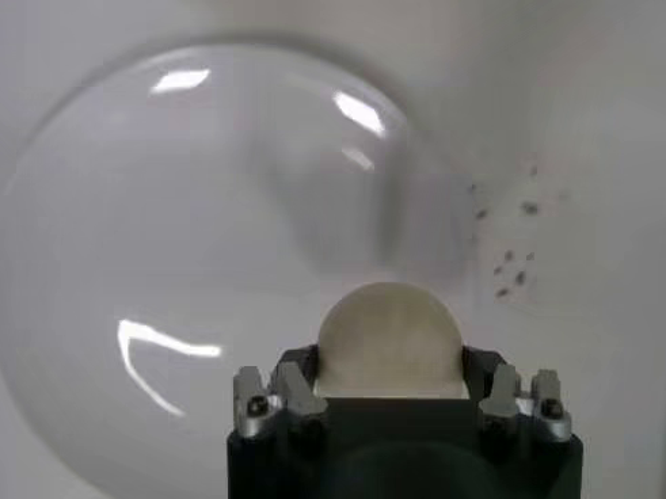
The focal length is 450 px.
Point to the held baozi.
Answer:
(385, 342)

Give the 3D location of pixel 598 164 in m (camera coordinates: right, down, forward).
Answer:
(0.220, -0.070, 0.350)

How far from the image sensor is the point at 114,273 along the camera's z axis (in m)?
0.317

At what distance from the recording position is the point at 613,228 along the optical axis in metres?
0.353

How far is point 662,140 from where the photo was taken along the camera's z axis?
13.92 inches

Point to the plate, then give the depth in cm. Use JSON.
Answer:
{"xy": [106, 273], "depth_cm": 31.6}

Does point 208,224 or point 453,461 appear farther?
point 208,224

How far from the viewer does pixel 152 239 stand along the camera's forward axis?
0.319 metres

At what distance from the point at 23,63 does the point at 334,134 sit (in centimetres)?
21.2

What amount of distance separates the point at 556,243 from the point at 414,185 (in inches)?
5.30

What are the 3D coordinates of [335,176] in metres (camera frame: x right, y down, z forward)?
(0.003, -0.053, 0.324)

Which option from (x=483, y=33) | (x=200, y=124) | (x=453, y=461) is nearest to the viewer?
(x=453, y=461)

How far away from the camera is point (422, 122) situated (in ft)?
1.104

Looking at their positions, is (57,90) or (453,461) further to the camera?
(57,90)

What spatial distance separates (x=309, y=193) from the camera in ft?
1.065

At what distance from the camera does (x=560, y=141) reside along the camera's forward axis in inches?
13.64

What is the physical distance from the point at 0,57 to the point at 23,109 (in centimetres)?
3.5

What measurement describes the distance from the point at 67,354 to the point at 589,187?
0.409m

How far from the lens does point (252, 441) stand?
142mm
